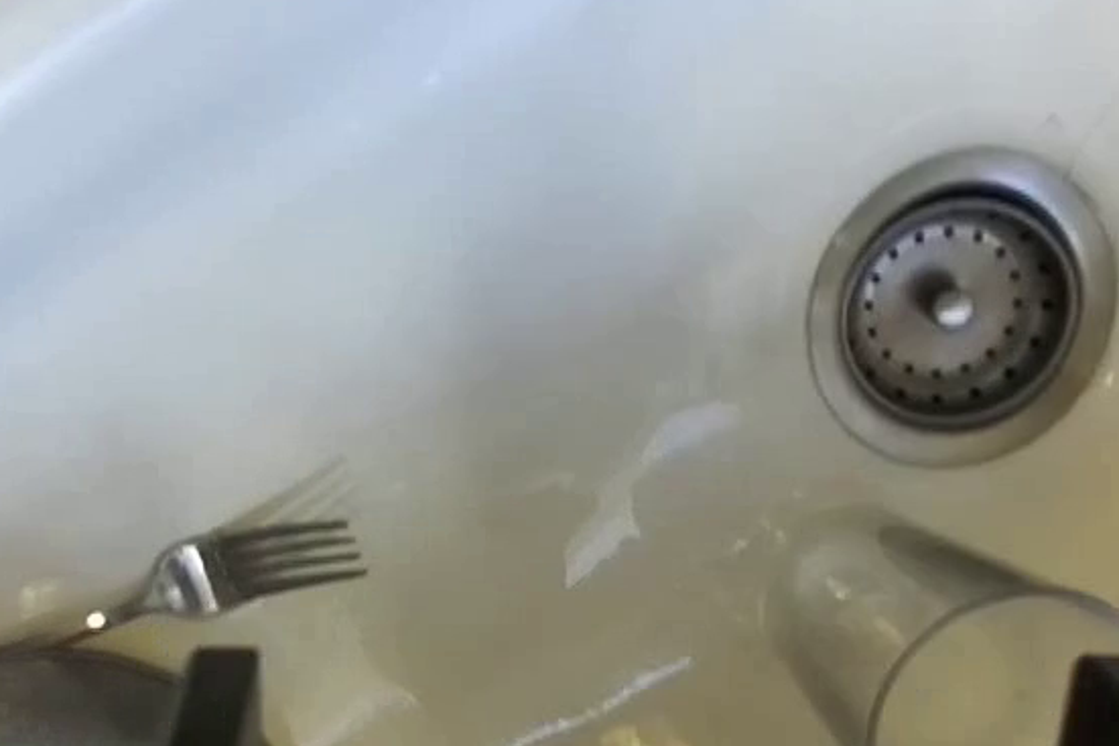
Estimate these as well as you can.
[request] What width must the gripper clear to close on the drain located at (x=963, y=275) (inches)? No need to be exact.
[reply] 4 inches
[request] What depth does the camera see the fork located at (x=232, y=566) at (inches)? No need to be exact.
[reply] 20 inches
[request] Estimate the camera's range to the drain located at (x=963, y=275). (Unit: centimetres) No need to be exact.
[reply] 52 centimetres
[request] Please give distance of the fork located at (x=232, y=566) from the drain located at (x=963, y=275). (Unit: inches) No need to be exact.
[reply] 11 inches
